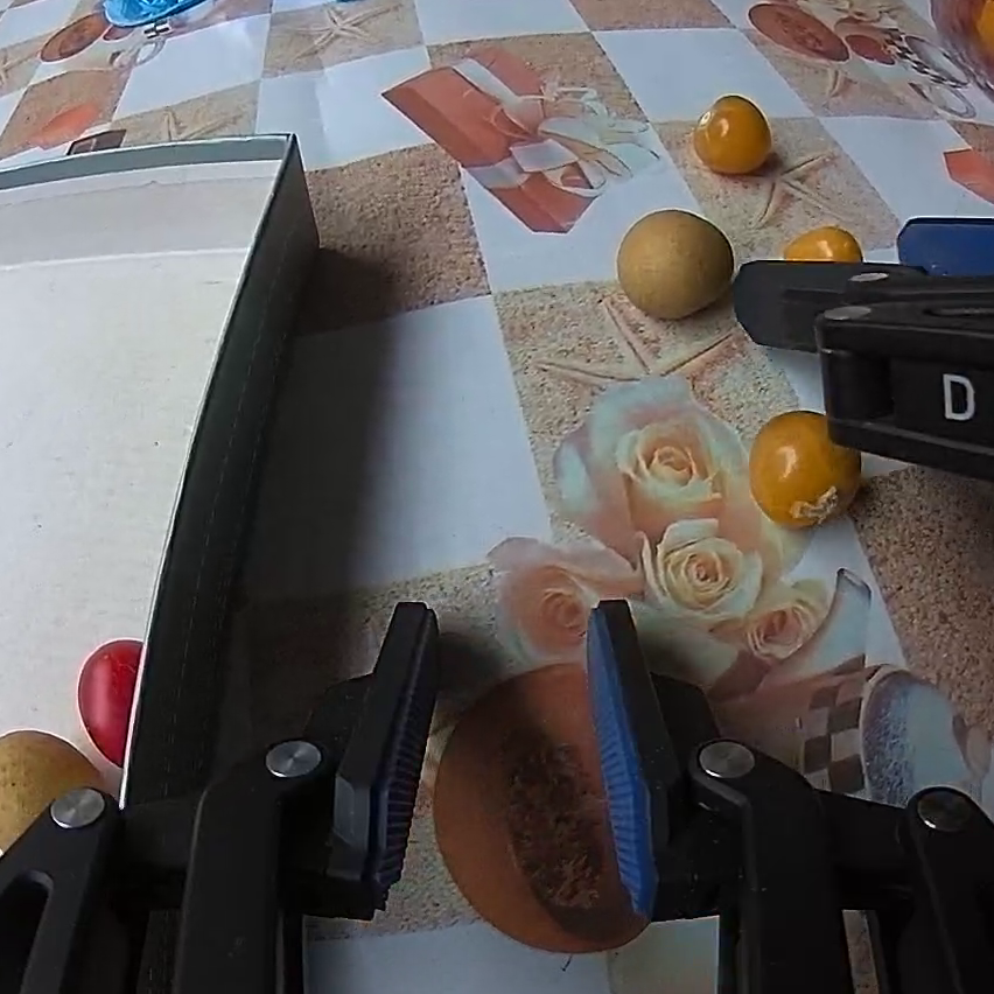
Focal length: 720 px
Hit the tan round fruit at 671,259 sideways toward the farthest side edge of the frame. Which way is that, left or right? left
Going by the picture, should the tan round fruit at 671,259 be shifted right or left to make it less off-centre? left
